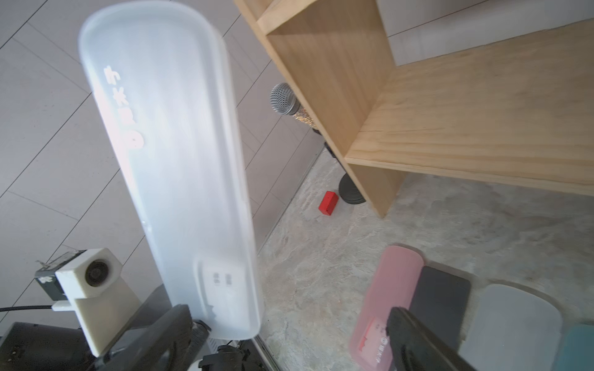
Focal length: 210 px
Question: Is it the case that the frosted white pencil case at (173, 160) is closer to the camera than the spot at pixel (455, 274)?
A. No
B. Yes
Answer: B.

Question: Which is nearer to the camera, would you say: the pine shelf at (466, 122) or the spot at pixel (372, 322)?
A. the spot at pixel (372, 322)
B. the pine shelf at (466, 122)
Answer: B.

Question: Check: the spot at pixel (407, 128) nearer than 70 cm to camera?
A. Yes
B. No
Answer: A.

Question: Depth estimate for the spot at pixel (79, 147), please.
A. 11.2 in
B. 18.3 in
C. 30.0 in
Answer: B.

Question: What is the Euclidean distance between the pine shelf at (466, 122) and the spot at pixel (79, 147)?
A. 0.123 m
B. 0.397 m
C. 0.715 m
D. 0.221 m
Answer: C.

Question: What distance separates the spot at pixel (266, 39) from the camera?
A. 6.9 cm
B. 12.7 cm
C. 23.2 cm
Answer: C.

